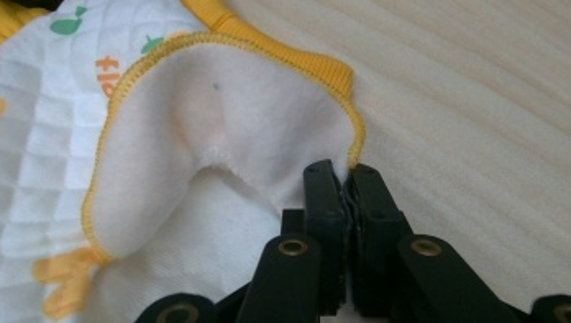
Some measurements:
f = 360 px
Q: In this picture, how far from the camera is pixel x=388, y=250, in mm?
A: approximately 74 mm
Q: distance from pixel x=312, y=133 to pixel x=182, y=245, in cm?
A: approximately 5.0 cm
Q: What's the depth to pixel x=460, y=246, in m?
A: approximately 0.107 m
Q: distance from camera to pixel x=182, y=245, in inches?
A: approximately 4.2 in
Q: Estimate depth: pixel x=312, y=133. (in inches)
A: approximately 3.9 in
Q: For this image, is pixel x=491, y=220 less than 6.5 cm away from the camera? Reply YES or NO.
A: NO
